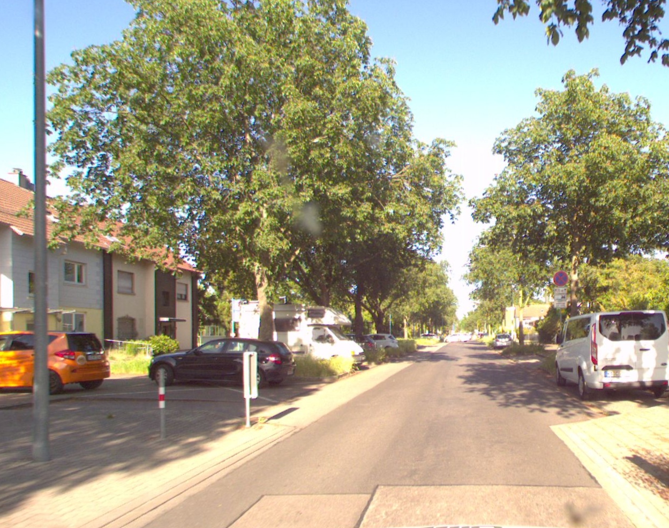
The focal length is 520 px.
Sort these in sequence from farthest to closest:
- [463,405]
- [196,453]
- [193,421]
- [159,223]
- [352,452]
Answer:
[159,223], [463,405], [193,421], [196,453], [352,452]

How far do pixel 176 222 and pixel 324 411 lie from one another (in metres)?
10.1

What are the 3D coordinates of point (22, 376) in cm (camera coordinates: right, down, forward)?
(-728, 280, 1442)

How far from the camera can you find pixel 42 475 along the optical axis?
641 cm

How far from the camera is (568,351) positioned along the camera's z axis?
40.0 feet

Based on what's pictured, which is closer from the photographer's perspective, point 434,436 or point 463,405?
point 434,436

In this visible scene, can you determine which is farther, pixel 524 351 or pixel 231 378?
pixel 524 351

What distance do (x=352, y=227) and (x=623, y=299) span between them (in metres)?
18.3

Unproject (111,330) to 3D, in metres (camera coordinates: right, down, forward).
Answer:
(-13.04, 4.24, 35.57)

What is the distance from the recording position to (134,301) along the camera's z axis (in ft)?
126

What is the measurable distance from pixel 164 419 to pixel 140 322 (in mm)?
30302

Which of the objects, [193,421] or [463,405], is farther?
[463,405]

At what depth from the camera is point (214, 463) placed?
661 centimetres

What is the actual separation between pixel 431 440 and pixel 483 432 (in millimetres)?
897

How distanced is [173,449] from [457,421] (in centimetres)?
429

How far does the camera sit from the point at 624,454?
18.0 ft

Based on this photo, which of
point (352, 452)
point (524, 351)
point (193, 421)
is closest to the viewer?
point (352, 452)

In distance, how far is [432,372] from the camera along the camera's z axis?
795 inches

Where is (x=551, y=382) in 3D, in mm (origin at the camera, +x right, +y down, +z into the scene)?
(6962, 3691, 15285)

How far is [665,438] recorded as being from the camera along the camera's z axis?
6016 millimetres

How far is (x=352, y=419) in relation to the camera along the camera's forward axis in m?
9.31

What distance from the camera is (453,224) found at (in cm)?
1852

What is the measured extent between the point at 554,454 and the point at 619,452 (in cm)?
83
